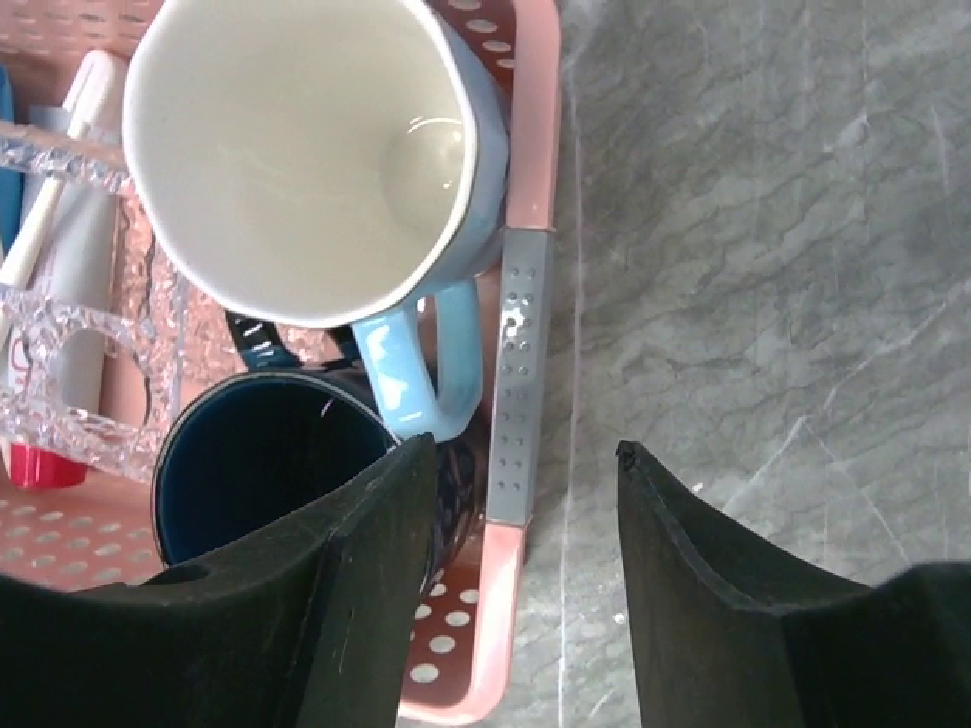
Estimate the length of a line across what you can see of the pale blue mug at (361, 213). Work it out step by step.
Actual size ≈ 8.3 cm
Edge pixels: (140, 191), (499, 228)
Size in pixels = √((499 − 140)² + (228 − 191)²) = 361 px
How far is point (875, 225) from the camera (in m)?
0.23
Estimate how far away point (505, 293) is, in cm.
17.3
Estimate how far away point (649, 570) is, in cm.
9.7
